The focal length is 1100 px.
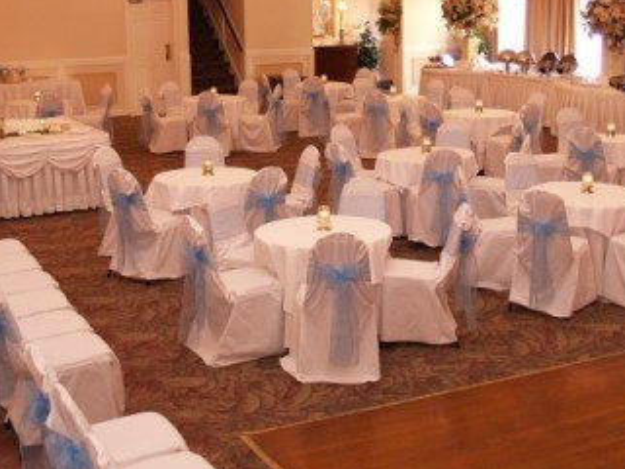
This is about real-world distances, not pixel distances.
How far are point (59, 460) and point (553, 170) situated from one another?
6960mm

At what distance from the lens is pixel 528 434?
5.82m

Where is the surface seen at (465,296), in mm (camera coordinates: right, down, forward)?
(1025, 411, 7347)

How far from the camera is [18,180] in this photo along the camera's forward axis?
36.2 ft

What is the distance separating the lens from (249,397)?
21.1ft

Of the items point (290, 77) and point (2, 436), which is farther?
point (290, 77)

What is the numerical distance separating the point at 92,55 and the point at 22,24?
4.02 ft

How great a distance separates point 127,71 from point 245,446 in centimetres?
1367

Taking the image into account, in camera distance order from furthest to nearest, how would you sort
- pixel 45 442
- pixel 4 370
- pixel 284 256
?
pixel 284 256
pixel 4 370
pixel 45 442

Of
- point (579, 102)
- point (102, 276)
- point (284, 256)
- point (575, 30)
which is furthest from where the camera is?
point (575, 30)

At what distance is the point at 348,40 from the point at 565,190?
15.6 meters

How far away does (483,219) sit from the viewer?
9.21 m

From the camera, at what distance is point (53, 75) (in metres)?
17.9

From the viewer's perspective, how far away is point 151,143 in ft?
48.8

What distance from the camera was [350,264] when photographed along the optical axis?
21.1 feet

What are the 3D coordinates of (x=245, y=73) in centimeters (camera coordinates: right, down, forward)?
(-120, -287, 1964)

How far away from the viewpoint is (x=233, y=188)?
356 inches

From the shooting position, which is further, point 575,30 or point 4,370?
point 575,30

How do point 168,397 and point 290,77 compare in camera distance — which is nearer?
point 168,397

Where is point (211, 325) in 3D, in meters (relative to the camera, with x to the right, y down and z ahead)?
(-0.63, 0.57, 7.01)

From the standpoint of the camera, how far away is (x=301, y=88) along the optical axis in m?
16.2

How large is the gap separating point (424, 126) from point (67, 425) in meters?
8.52

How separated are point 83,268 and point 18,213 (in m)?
2.15
